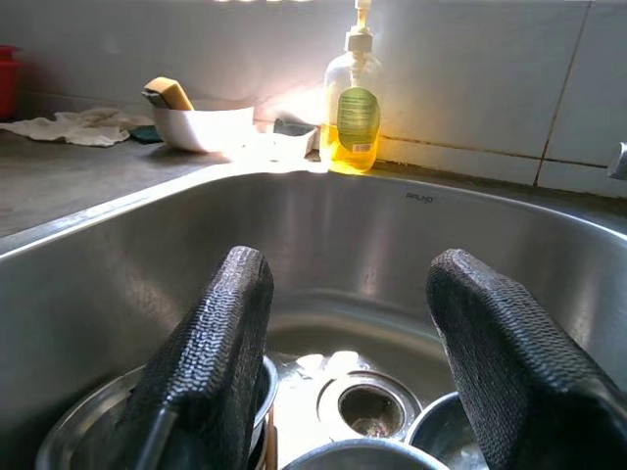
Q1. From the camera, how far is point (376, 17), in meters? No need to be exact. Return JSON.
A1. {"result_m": 0.46}

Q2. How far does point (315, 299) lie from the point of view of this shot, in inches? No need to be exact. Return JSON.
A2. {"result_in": 20}

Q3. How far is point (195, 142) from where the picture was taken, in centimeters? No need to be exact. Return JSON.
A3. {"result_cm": 50}

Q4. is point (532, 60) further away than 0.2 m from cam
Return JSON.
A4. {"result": true}

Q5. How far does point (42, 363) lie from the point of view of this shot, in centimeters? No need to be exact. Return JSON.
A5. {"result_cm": 28}

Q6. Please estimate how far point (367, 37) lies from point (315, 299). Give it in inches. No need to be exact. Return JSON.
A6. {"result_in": 12}

